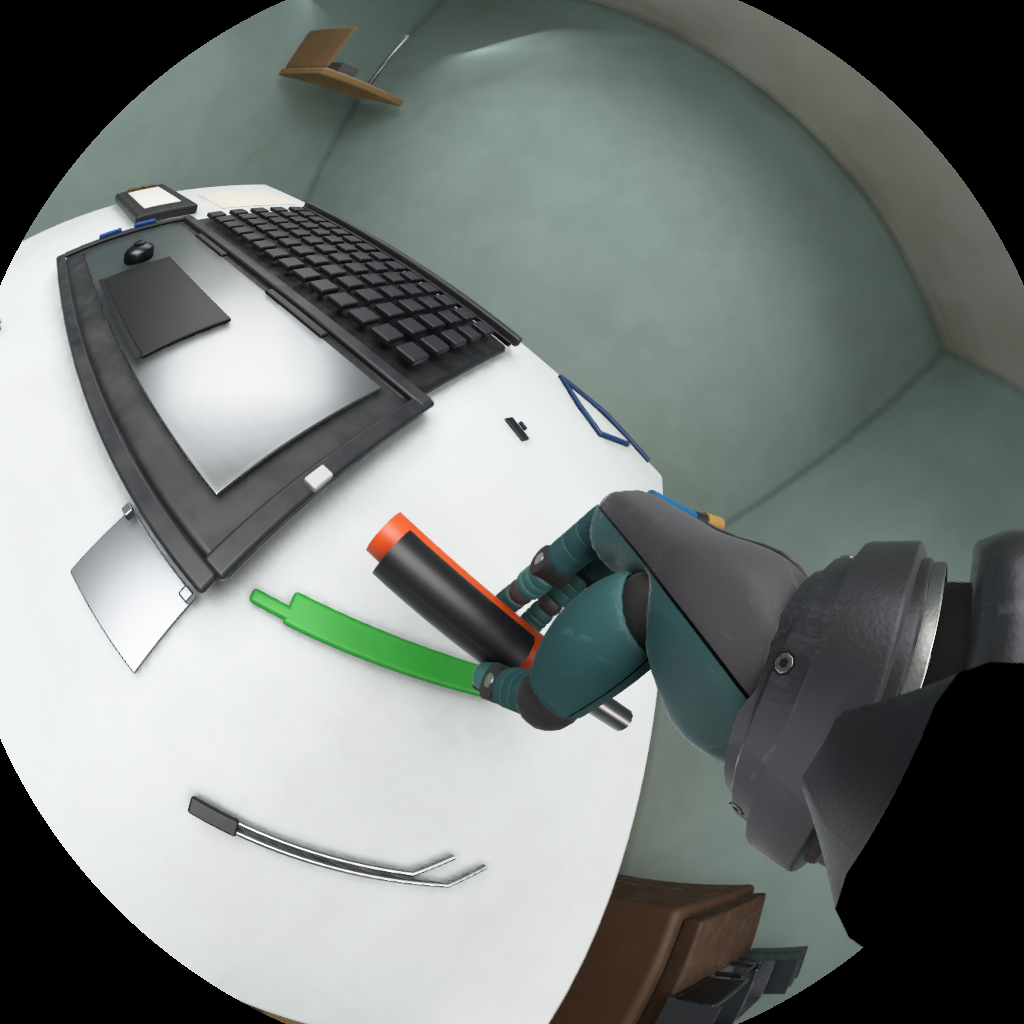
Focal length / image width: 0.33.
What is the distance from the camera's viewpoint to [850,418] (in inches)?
46.94

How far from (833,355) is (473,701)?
2170 mm

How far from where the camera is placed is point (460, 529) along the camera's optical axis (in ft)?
1.12

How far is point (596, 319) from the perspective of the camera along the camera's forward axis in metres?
1.51

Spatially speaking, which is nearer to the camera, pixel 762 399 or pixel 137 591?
pixel 137 591

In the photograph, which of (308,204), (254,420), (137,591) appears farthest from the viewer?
(308,204)

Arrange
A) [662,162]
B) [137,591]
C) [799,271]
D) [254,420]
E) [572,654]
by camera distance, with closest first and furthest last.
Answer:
[572,654] → [137,591] → [254,420] → [662,162] → [799,271]

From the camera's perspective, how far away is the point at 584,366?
5.557 feet

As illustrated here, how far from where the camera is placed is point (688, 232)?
41.87 inches

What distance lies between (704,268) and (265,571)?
1909 mm

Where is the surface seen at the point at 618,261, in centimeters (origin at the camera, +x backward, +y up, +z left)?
(-128.7, 123.5, -52.5)

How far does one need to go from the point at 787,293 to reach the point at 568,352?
4.162 ft

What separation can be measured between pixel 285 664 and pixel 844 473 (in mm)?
2238

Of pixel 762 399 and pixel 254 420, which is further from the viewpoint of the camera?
pixel 762 399

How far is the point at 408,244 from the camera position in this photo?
59.48 inches

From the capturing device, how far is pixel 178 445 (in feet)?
0.56

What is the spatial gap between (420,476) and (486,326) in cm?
37.9

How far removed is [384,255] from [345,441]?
1.714 ft

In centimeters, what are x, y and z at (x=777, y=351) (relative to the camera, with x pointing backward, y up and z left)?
(-122.6, 83.1, -137.4)

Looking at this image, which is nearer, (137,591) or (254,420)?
(137,591)

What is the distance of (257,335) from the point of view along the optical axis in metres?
0.27

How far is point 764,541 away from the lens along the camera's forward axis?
152.8cm

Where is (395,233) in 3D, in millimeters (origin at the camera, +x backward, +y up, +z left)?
(-1477, 1696, 710)
